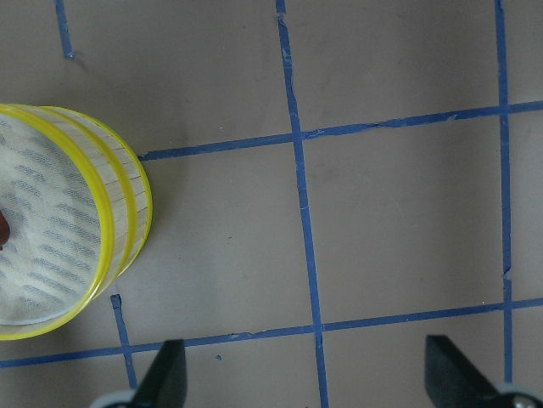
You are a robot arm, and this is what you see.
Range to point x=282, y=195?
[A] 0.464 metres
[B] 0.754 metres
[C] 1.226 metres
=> [A] 0.464 metres
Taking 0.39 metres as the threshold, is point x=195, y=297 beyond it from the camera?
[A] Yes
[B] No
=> [A] Yes
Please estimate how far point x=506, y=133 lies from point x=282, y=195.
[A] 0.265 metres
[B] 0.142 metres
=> [A] 0.265 metres
